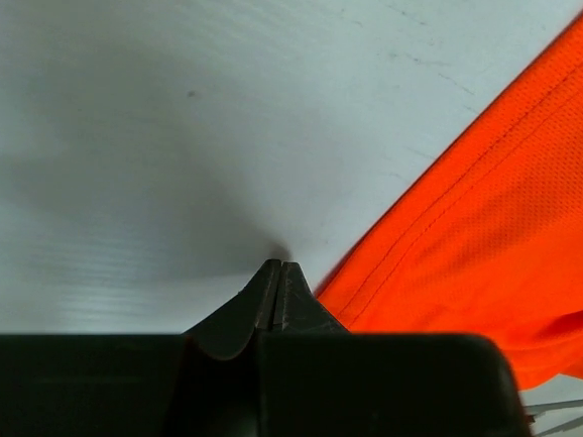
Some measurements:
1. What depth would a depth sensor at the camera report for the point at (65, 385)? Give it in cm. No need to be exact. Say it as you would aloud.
Three centimetres
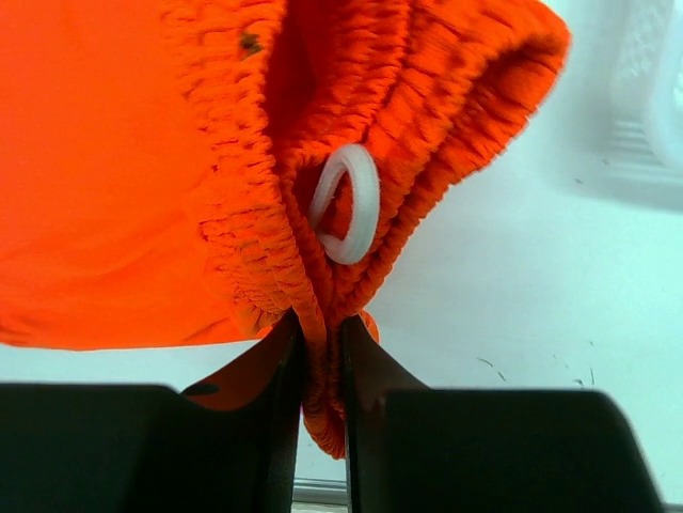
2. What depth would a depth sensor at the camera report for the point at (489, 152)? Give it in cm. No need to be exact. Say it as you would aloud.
Thirteen centimetres
